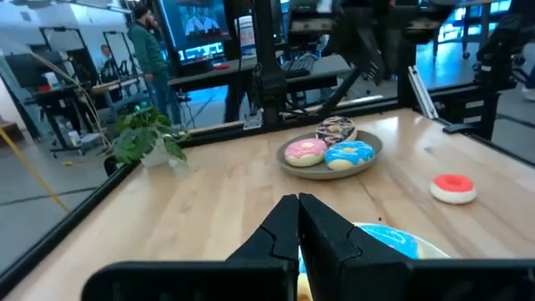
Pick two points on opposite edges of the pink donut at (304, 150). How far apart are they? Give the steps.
True size: about 8.4 cm
Opposite edges: (284, 158), (327, 147)
Size in the image = sqrt((327 - 284)^2 + (158 - 147)^2) = 44 px
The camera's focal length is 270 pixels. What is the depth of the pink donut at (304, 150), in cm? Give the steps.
Distance from the camera = focal length * true size / size in the image = 270 * 8.4 / 44 = 51.5 cm
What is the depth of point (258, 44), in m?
0.649
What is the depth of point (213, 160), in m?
0.631
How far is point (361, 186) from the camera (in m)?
0.422
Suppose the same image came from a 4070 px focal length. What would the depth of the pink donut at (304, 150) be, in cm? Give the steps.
Distance from the camera = focal length * true size / size in the image = 4070 * 8.4 / 44 = 777.0 cm
